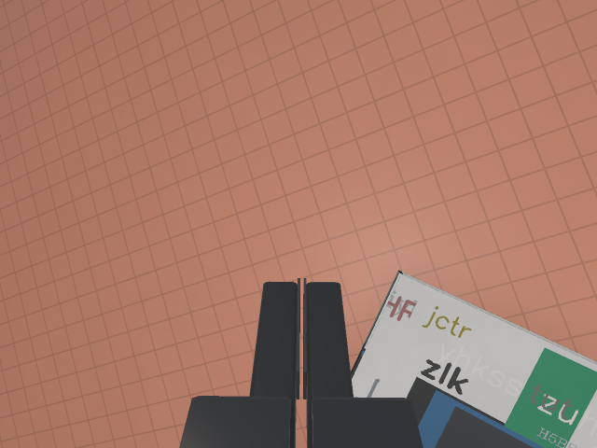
Which has more distance from the camera: the point at (136, 3) or the point at (367, 7)?
point at (136, 3)
What's the camera's distance to the point at (340, 189) in mm? Digits only.
207
the depth at the point at (550, 71) in mm? Digits only.
181
How far does the camera sit from the point at (403, 142) in mm? Digits only.
199
Depth of the point at (274, 119) from the viewer in mm? Digits only.
218
